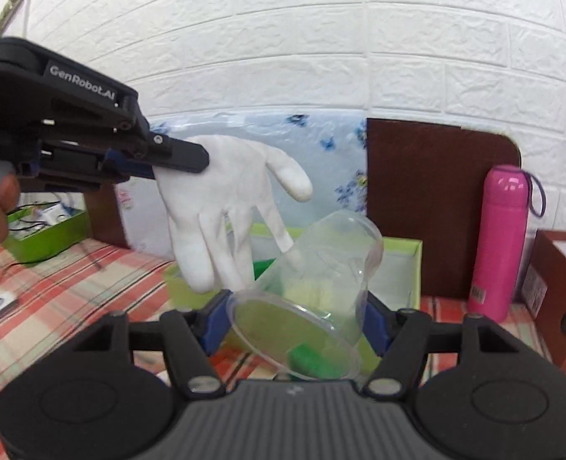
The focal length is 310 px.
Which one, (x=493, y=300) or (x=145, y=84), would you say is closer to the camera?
(x=493, y=300)

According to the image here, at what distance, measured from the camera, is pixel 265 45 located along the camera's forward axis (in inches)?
15.57

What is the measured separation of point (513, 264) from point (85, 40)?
92.0cm

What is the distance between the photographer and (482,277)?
331mm

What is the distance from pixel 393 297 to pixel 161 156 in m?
0.362

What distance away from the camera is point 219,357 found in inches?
13.19

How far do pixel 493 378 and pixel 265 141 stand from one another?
416mm

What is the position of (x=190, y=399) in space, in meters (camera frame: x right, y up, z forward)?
(-0.019, -0.035, 0.055)

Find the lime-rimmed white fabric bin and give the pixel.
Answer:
(411, 268)

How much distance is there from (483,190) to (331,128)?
221 millimetres

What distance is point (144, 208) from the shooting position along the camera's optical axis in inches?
22.21

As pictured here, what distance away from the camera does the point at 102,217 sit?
2.099ft

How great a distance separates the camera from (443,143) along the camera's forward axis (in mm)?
343

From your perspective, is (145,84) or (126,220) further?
(126,220)

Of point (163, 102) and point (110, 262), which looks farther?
point (110, 262)

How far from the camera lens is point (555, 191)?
1.029 feet

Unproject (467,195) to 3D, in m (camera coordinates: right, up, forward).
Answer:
(0.243, 0.044, 0.352)

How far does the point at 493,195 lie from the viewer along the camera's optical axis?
0.300 m
